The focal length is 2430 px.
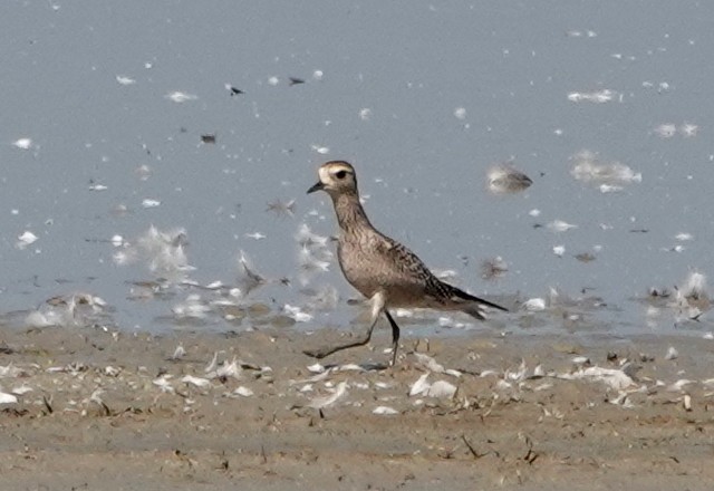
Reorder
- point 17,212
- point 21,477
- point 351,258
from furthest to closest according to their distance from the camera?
point 17,212 > point 351,258 > point 21,477

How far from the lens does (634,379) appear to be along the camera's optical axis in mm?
12352

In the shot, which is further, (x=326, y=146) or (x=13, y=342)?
(x=326, y=146)

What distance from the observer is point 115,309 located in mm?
14188

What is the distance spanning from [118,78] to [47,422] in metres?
10.3

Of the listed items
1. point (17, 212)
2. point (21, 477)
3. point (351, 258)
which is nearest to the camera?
point (21, 477)

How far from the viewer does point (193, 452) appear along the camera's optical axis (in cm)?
1025

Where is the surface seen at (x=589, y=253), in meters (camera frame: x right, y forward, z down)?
(1.50, 15.70, 0.05)

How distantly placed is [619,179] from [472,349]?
4675mm

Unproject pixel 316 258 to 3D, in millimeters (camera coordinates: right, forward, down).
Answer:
(-259, 15445, 81)

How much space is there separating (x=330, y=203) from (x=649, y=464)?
681 centimetres

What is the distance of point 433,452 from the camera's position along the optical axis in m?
10.4

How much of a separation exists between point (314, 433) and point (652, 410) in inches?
69.4

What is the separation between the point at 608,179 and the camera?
17641 mm

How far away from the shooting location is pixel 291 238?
52.3 feet

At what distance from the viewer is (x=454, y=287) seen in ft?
44.1

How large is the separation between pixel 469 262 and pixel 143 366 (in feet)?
10.9

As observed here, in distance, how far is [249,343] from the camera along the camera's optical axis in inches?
525

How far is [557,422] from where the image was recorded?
11117 millimetres

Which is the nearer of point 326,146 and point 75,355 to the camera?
point 75,355

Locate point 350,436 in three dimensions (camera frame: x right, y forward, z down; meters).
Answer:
(-0.03, 10.73, 0.84)

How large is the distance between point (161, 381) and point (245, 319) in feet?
7.36

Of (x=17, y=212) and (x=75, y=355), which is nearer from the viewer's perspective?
(x=75, y=355)
